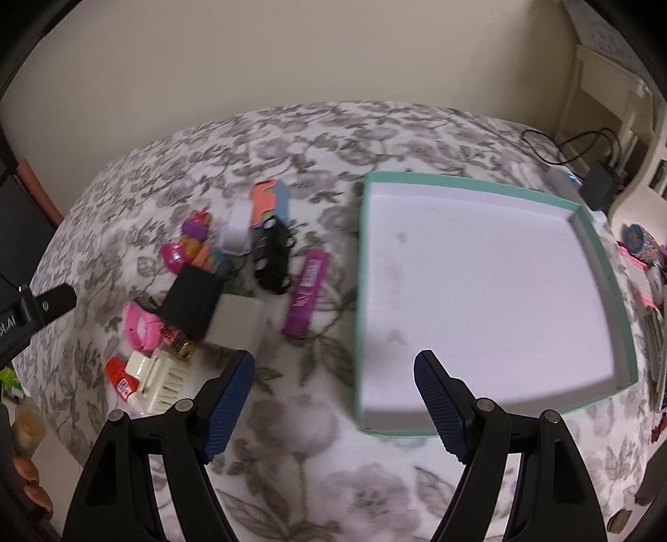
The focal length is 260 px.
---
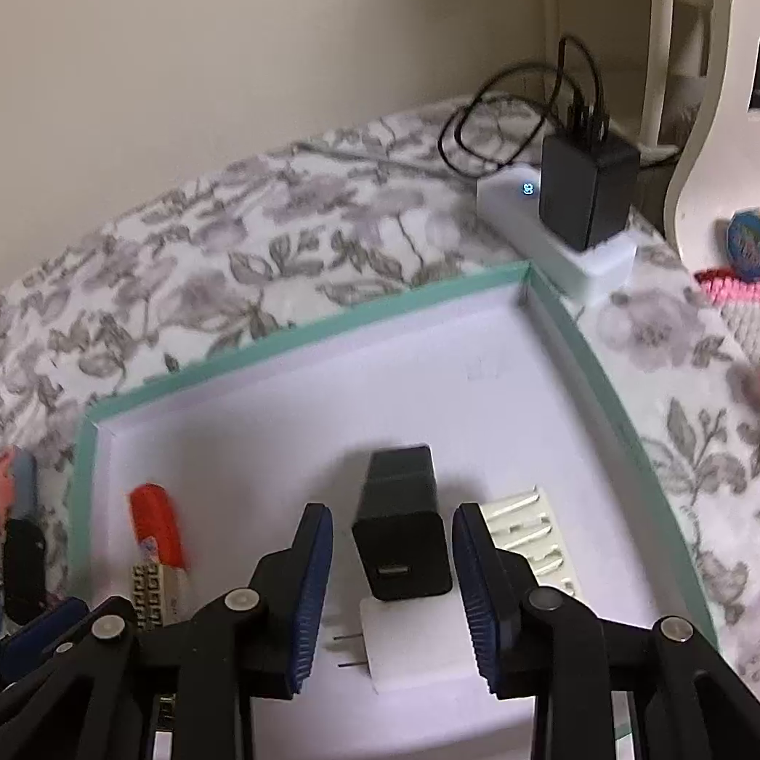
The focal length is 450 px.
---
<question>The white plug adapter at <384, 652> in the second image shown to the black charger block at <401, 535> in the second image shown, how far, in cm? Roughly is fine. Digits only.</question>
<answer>5</answer>
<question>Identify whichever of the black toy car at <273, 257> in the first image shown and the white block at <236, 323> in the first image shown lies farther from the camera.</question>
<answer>black toy car</answer>
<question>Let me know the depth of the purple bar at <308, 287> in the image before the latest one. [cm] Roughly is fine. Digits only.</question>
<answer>20</answer>
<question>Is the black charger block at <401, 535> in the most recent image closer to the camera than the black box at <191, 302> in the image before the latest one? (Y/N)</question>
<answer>Y</answer>
